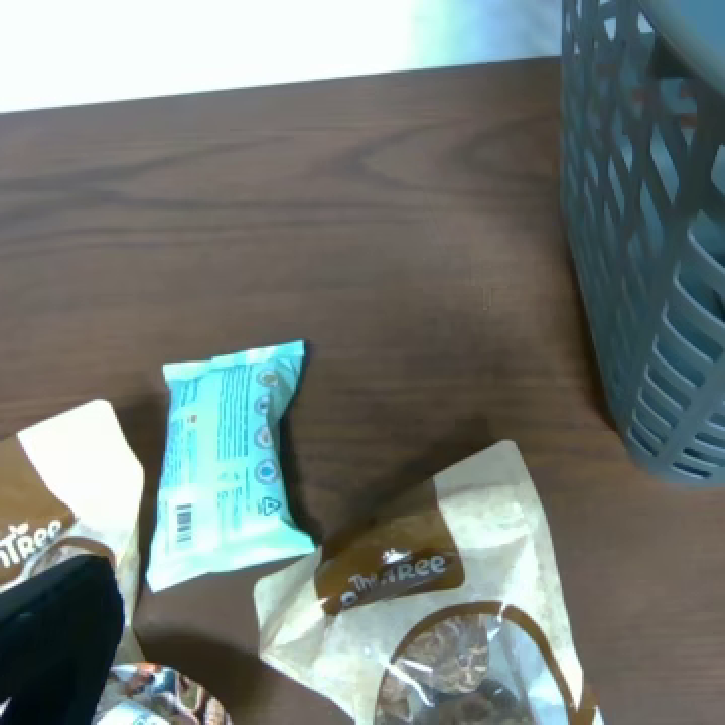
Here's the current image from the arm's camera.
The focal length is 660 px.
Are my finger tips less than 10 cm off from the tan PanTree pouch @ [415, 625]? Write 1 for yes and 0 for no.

0

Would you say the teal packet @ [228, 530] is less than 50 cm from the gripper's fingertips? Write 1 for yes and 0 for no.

1

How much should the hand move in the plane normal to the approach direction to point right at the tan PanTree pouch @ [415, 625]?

0.4 cm to the left, 15.5 cm down

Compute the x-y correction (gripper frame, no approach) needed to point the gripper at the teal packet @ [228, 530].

9.9 cm to the left, 14.6 cm down

